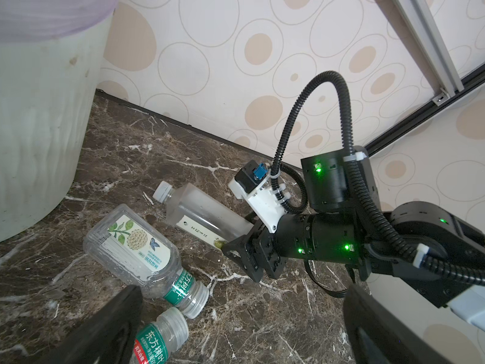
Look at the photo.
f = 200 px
- Is the claw hovering to the right of the green-and-white label @ [135, 249]? Answer yes or no.
= Yes.
- Looking through the camera, how would the green-and-white label @ [135, 249] have to move, left/right, up/down and forward/back, to end up at the white cap @ [163, 192]? (in centimetres) Positive means right and up and forward.
= 0.6, 5.9, 6.9
